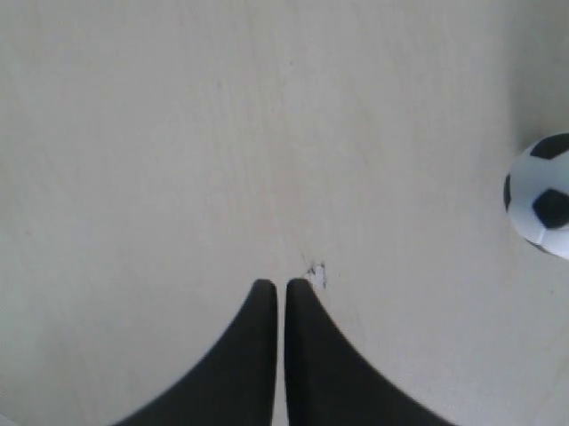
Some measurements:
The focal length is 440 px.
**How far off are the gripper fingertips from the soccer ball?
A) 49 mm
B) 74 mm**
B)

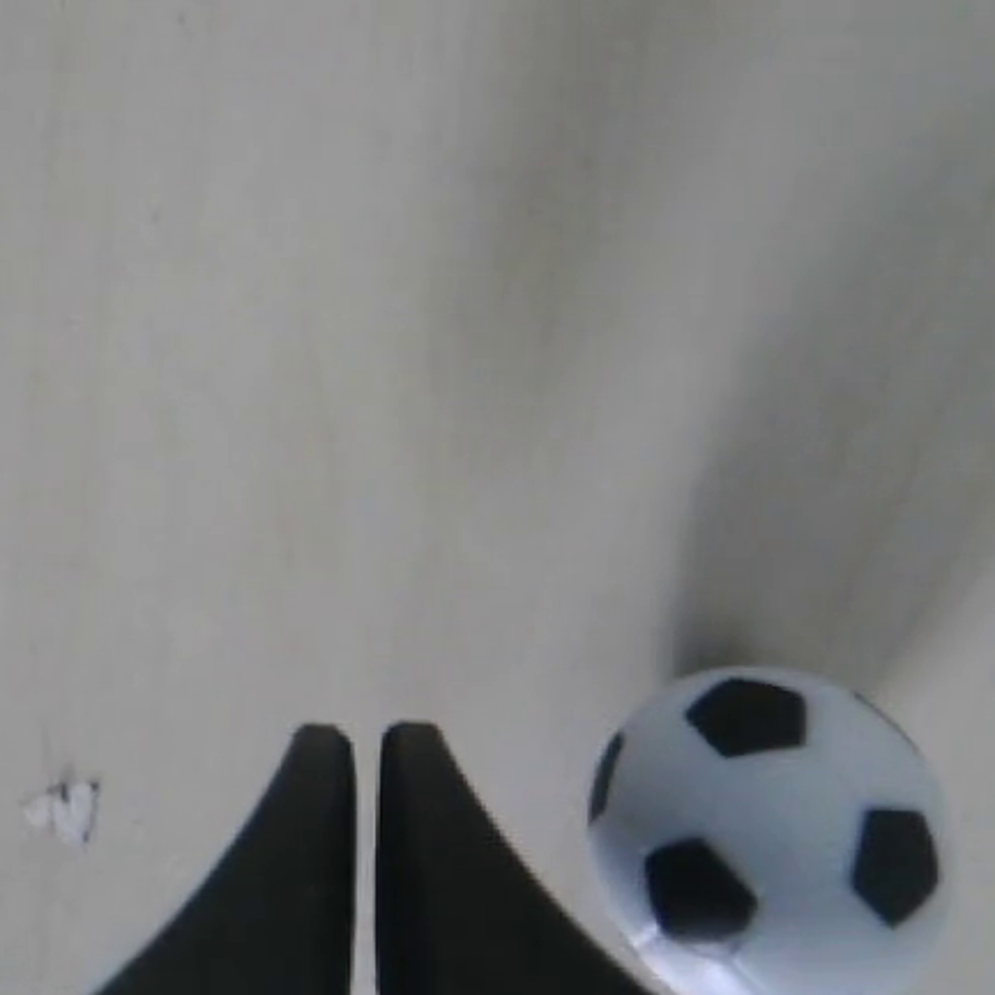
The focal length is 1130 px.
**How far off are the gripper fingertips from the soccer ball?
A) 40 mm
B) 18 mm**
A)

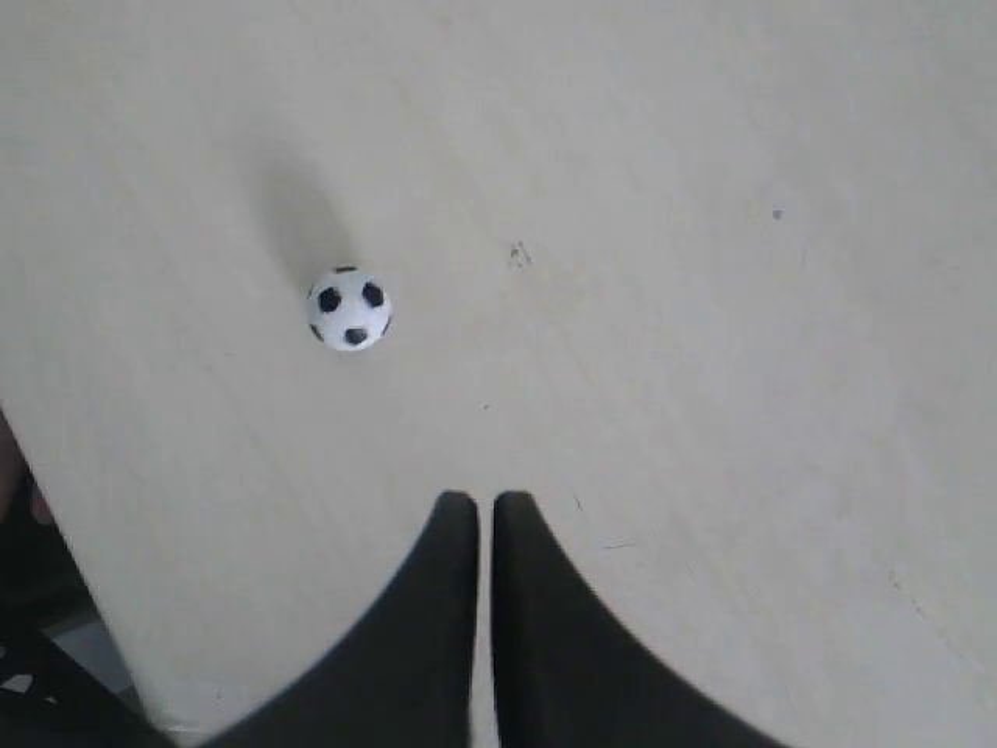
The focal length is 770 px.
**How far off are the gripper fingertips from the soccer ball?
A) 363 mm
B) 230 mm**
B)

